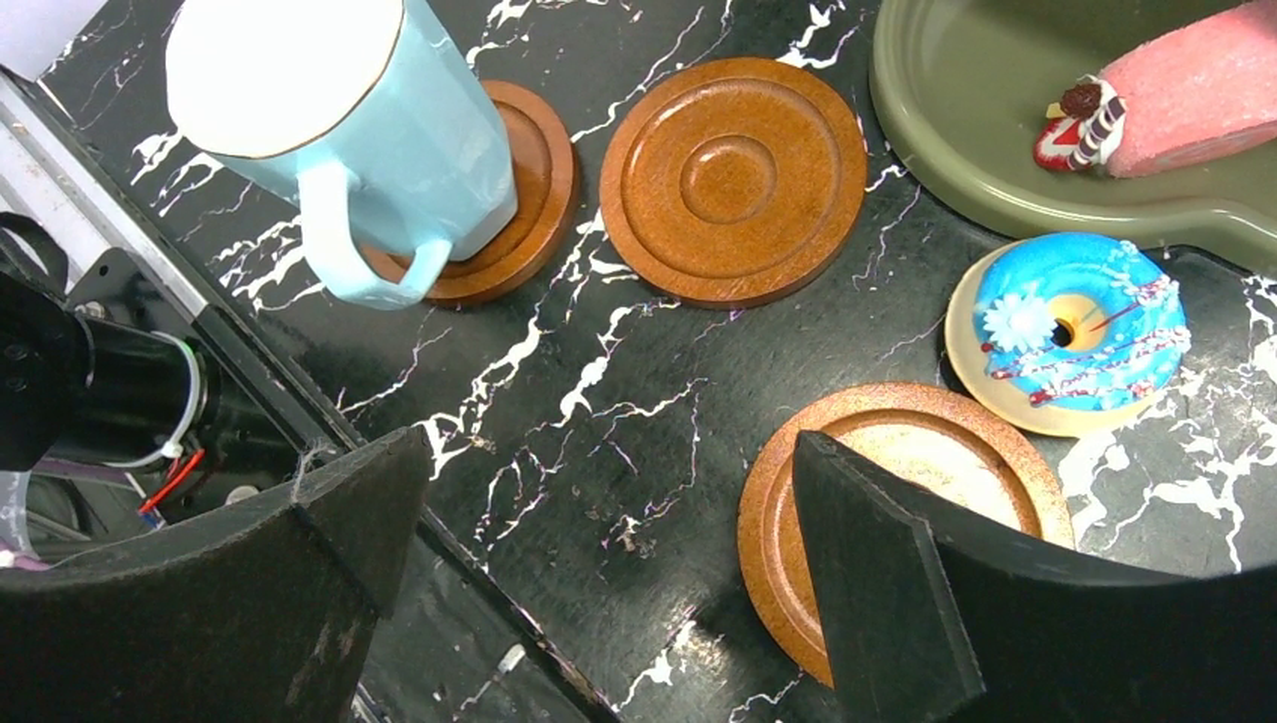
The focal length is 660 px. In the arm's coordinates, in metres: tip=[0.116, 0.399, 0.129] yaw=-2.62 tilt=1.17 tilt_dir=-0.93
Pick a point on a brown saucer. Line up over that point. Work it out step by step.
Brown saucer: pixel (734, 161)
Spot straight below the gripper: (694, 490)
Error right in the picture ~ 0.024 m
Error up in the picture ~ 0.134 m
Picture right, in the arm's axes = (cos(yaw), sin(yaw)) = (cos(-2.62), sin(-2.62)) = (-0.867, -0.498)
Picture up, in the arm's axes = (-sin(yaw), cos(yaw)) = (0.498, -0.867)
Move = error right * picture right + error up * picture up = 0.024 * (-0.867, -0.498) + 0.134 * (0.498, -0.867) = (0.046, -0.128) m
Goal = tip + move = (0.116, 0.399) + (0.046, -0.128) = (0.162, 0.271) m
Length of the move = sqrt(0.046**2 + (-0.128)**2) = 0.136 m
Lined up already (within 0.02 m)? 0.136 >= 0.02, so no
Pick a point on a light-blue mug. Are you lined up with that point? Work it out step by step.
Light-blue mug: pixel (326, 91)
Spot straight below the gripper: (694, 490)
Error right in the picture ~ -0.079 m
Error up in the picture ~ 0.103 m
Picture right, in the arm's axes = (cos(yaw), sin(yaw)) = (cos(-2.62), sin(-2.62)) = (-0.867, -0.498)
Picture up, in the arm's axes = (-sin(yaw), cos(yaw)) = (0.498, -0.867)
Move = error right * picture right + error up * picture up = -0.079 * (-0.867, -0.498) + 0.103 * (0.498, -0.867) = (0.120, -0.050) m
Goal = tip + move = (0.116, 0.399) + (0.120, -0.050) = (0.236, 0.349) m
Length of the move = sqrt(0.120**2 + (-0.050)**2) = 0.130 m
Lined up (within 0.02 m)? 0.130 >= 0.02, so no
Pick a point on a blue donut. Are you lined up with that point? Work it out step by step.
Blue donut: pixel (1075, 282)
Spot straight below the gripper: (694, 490)
Error right in the picture ~ 0.134 m
Error up in the picture ~ 0.059 m
Picture right, in the arm's axes = (cos(yaw), sin(yaw)) = (cos(-2.62), sin(-2.62)) = (-0.867, -0.498)
Picture up, in the arm's axes = (-sin(yaw), cos(yaw)) = (0.498, -0.867)
Move = error right * picture right + error up * picture up = 0.134 * (-0.867, -0.498) + 0.059 * (0.498, -0.867) = (-0.087, -0.118) m
Goal = tip + move = (0.116, 0.399) + (-0.087, -0.118) = (0.029, 0.281) m
Length of the move = sqrt((-0.087)**2 + (-0.118)**2) = 0.147 m
Lined up (within 0.02 m)? 0.147 >= 0.02, so no
